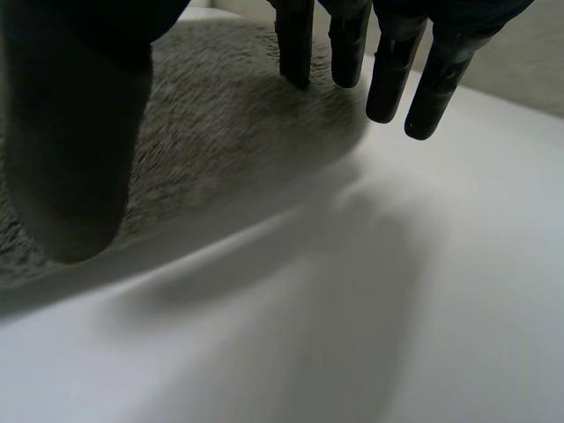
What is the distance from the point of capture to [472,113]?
446 millimetres

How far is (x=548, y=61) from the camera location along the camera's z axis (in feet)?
1.602

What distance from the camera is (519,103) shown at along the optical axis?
52.5 cm

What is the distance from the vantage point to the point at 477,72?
55.0cm

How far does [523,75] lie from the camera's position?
1.678ft

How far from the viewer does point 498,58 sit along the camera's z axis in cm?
52.5
